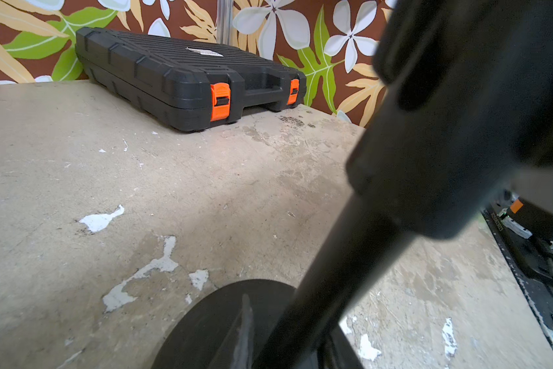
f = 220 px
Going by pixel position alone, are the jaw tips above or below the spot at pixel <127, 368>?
In the picture, the jaw tips are above the spot at pixel <127, 368>.
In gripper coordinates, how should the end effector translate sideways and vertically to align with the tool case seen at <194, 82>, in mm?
You'd move 123 mm to the left and 79 mm up.
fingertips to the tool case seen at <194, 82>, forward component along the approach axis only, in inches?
10.2 in ahead.
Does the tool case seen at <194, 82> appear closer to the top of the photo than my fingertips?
Yes.
